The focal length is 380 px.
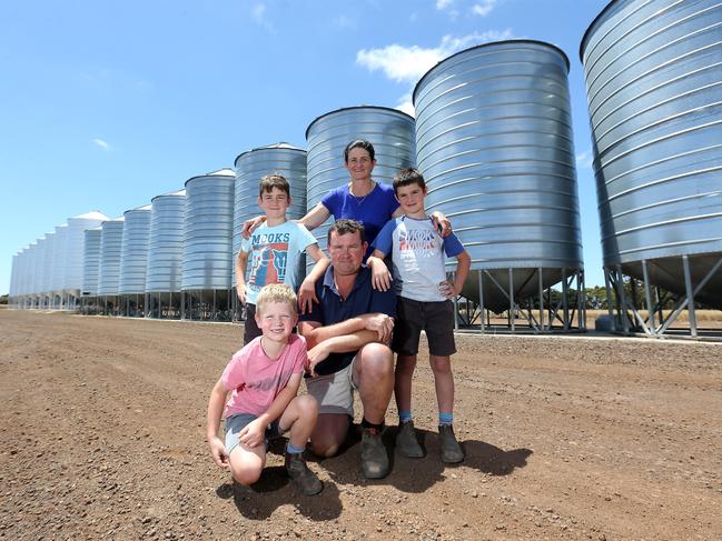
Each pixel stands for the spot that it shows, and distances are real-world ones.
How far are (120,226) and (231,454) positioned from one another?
56.6 m

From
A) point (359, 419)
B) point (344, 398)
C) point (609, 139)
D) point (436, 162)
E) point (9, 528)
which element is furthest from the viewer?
point (436, 162)

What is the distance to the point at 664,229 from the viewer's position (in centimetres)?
1050

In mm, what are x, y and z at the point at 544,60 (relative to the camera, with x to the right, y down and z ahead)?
(6985, -8001, 14328)

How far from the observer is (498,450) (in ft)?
9.89

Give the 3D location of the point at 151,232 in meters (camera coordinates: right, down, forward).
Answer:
(-20.97, -3.79, 37.75)

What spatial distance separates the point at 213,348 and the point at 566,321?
1318 cm

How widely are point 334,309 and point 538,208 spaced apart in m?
12.7

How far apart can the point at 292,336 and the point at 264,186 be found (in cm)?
149

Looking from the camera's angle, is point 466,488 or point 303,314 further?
point 303,314

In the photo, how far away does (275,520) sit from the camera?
2.05 m

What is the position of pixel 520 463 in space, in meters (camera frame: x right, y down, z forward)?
(1.17, 1.42, 2.76)

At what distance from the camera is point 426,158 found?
52.2 feet

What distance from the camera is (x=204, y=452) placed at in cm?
290

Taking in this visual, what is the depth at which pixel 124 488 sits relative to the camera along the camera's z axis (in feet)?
7.73

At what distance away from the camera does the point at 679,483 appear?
250 cm

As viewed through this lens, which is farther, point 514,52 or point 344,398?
point 514,52

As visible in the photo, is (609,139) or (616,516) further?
(609,139)

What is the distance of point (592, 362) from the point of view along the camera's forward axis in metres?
7.72

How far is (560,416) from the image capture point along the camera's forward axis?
405 cm

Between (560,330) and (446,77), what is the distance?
37.3 feet

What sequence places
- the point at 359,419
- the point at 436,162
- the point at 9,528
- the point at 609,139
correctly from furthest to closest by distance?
the point at 436,162, the point at 609,139, the point at 359,419, the point at 9,528

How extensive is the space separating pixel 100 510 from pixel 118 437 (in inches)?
49.8
